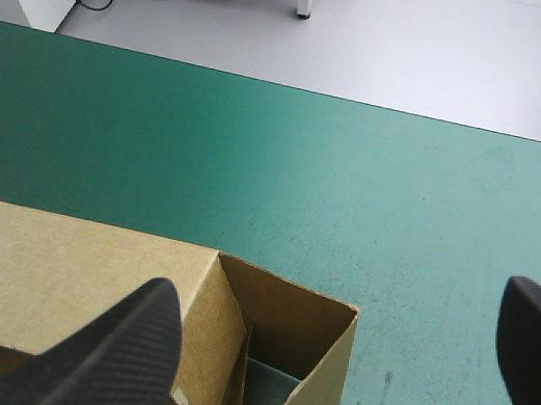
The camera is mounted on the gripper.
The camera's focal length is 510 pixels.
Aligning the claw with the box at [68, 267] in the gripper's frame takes 169 millimetres left and 96 millimetres down.
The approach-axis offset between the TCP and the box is 184 millimetres.
